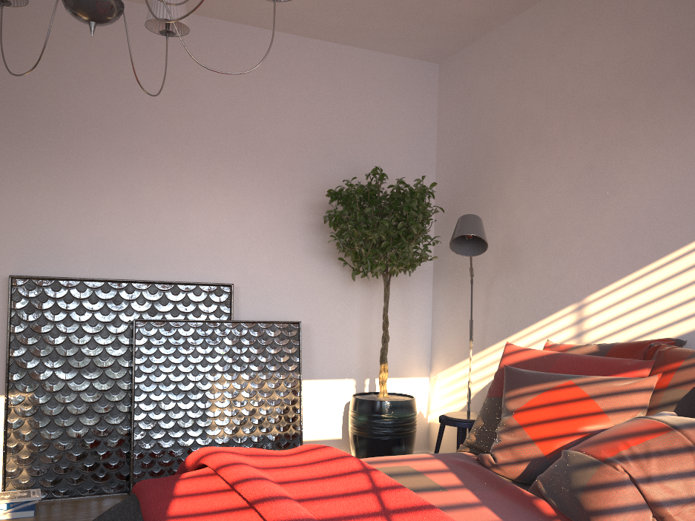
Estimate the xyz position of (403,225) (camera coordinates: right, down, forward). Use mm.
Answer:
(355, -218, 4147)

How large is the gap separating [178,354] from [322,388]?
1.04m

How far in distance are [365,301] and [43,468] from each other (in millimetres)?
2231

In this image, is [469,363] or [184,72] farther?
[184,72]

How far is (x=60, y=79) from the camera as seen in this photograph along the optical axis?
3.88 metres

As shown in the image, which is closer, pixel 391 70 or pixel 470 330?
pixel 470 330

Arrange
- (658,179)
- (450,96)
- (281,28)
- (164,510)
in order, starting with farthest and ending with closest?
1. (450,96)
2. (281,28)
3. (658,179)
4. (164,510)

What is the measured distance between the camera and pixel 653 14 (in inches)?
123

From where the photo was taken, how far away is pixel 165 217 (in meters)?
4.07

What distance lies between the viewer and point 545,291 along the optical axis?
3663mm

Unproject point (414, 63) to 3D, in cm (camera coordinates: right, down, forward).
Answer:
(49, -142, 483)

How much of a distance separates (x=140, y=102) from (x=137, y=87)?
0.09m

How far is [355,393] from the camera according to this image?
4.28 m

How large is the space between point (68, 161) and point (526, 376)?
2.85 m

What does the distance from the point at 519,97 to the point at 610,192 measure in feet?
3.29

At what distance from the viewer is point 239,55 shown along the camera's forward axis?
431 centimetres

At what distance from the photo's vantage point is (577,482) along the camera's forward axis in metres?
1.84

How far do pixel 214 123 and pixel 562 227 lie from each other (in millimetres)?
2219

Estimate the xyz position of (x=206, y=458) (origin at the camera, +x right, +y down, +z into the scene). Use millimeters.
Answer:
(-466, 655, 2143)

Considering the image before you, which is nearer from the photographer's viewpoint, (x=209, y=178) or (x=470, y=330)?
(x=470, y=330)

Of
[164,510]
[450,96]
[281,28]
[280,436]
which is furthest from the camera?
[450,96]

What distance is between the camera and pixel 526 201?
152 inches

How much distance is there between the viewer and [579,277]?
3.43 m
